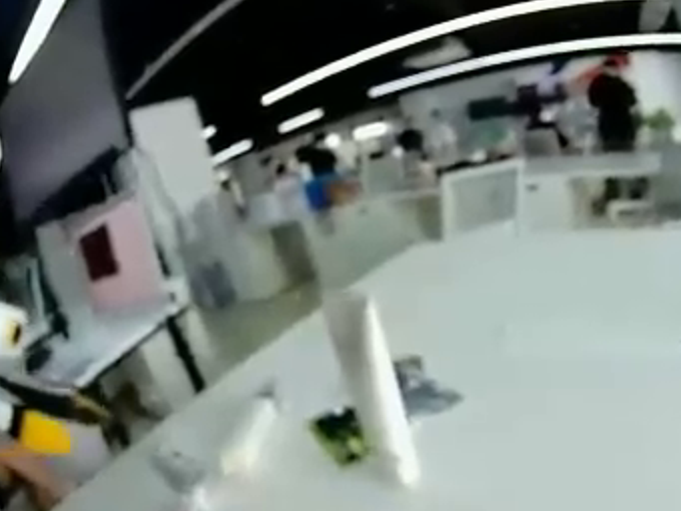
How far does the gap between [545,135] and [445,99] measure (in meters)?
1.17

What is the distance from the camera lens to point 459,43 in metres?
4.27

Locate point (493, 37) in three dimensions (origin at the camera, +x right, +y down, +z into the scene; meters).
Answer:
(1.646, -2.545, 4.133)

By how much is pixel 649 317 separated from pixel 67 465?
193.4 cm

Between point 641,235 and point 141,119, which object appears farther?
point 141,119

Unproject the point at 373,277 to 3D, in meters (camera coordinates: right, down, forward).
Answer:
(0.081, 0.054, 1.046)

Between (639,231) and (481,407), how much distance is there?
2.464ft

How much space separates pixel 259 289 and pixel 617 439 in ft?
12.78

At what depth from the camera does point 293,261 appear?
4091mm

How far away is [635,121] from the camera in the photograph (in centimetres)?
340.7

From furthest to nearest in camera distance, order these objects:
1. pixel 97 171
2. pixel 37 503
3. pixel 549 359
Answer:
pixel 37 503
pixel 97 171
pixel 549 359

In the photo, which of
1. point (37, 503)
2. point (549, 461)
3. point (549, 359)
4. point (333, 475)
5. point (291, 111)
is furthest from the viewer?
point (291, 111)

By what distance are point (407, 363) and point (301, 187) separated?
2.87 m

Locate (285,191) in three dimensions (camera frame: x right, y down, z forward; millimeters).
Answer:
(-447, -535, 3462)

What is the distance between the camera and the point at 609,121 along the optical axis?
11.558 ft

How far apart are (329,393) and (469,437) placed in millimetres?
226

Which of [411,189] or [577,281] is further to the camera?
[411,189]

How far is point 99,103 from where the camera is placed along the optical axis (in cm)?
59.1

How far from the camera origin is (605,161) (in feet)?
8.02

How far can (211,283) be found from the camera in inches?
167.98

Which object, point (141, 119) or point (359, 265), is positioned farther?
point (141, 119)

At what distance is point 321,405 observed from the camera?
526mm

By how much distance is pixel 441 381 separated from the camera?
1.628 ft
